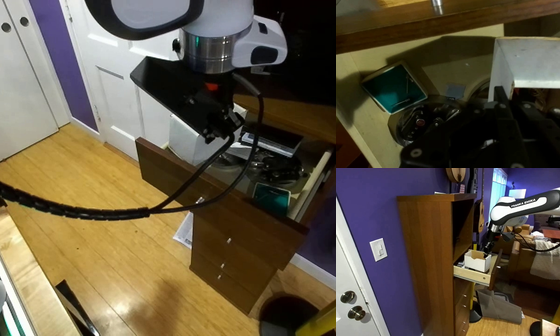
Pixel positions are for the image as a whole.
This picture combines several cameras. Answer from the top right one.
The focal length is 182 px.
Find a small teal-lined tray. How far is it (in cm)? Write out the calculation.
Position in the image: (389, 88)
Edge pixels: (382, 67), (405, 108)
Size in pixels = √((405 − 382)² + (108 − 67)²) = 47 px
Actual size ≈ 7.5 cm
Distance from the camera = focal length × actual size ÷ size in pixels = 182 × 7.5 ÷ 47 = 29.0 cm
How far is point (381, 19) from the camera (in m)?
0.166
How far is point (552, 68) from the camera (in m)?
0.145
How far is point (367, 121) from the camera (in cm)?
26.7
